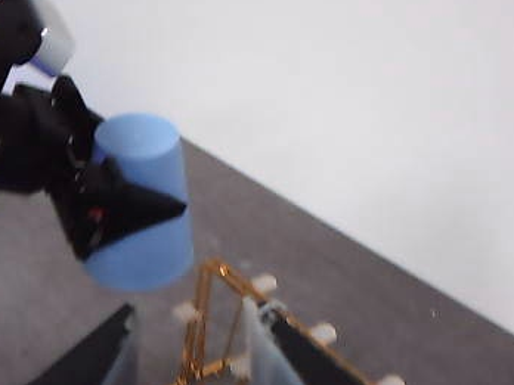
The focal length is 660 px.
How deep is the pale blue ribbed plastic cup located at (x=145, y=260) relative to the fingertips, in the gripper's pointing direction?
about 27.9 cm
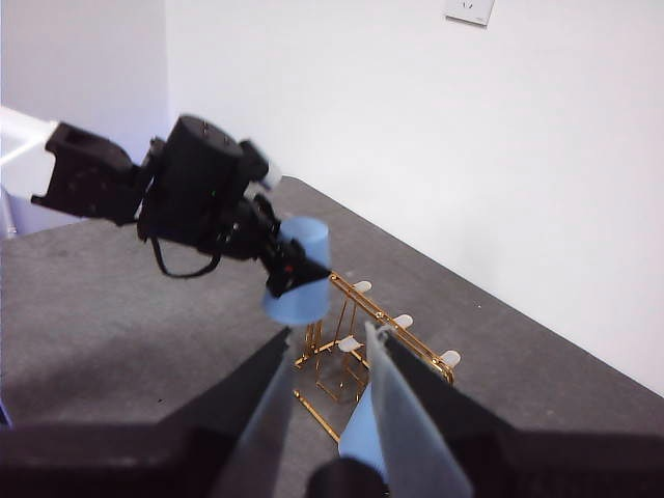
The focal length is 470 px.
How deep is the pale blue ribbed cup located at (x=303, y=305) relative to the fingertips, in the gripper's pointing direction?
about 32.2 cm
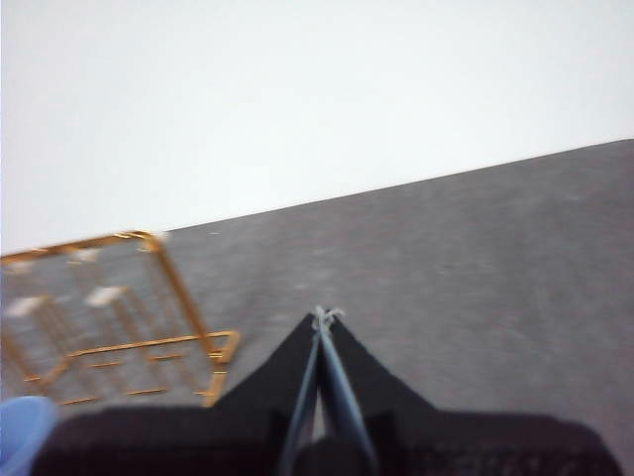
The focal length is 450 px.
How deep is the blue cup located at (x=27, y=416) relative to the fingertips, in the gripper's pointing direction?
about 15.0 cm
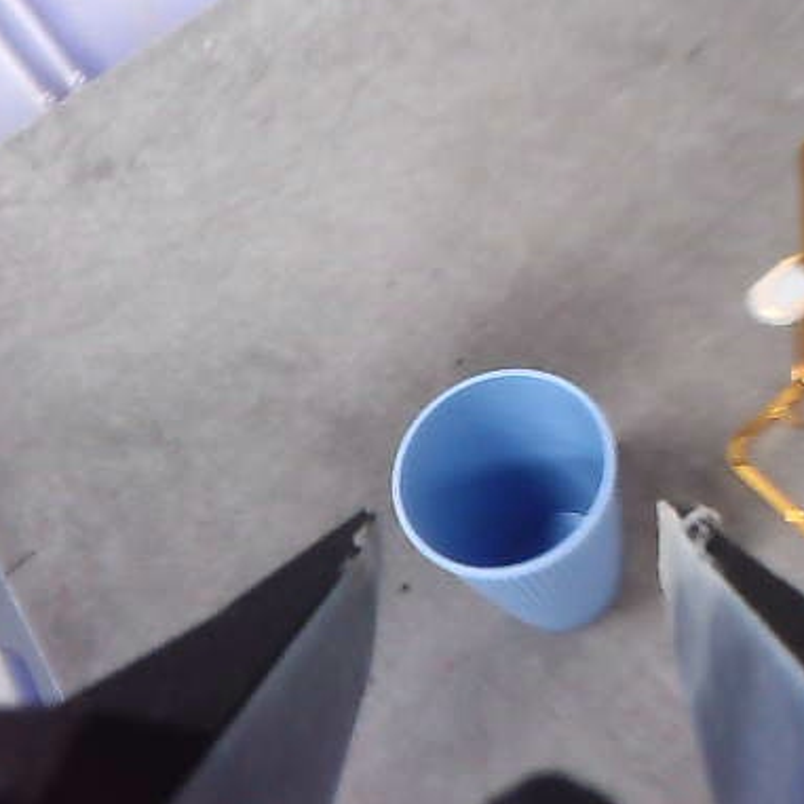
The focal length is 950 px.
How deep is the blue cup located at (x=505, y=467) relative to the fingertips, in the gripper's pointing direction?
about 25.2 cm
